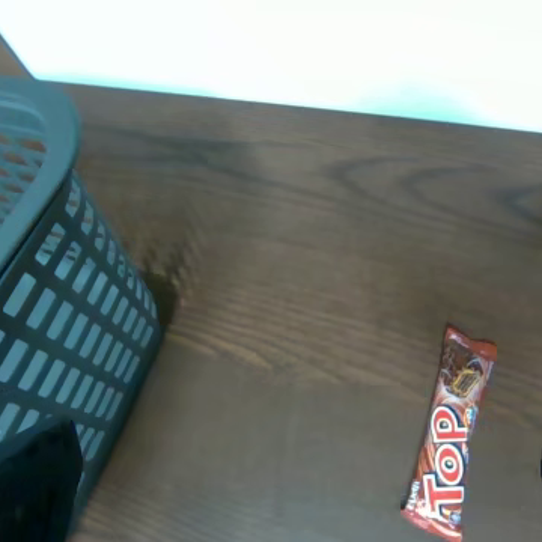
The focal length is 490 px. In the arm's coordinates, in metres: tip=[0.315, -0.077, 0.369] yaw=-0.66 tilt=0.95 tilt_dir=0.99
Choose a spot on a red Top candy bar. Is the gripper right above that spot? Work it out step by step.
Red Top candy bar: pixel (435, 494)
Spot straight below the gripper: (346, 512)
Gap right in the image ≈ 0.077 m
Gap up in the image ≈ 0.014 m
Image right, in the arm's axes = (cos(yaw), sin(yaw)) = (cos(-0.66), sin(-0.66)) = (0.790, -0.613)
Image up, in the arm's axes = (-sin(yaw), cos(yaw)) = (0.613, 0.790)
Move = gap right × image right + gap up × image up = 0.077 × (0.790, -0.613) + 0.014 × (0.613, 0.790) = (0.069, -0.036) m
New position = tip + move = (0.315, -0.077) + (0.069, -0.036) = (0.384, -0.113) m
Distance to move = √(0.069² + (-0.036)²) = 0.078 m
Lined up (within 0.02 m)? 0.078 ≥ 0.02, so no
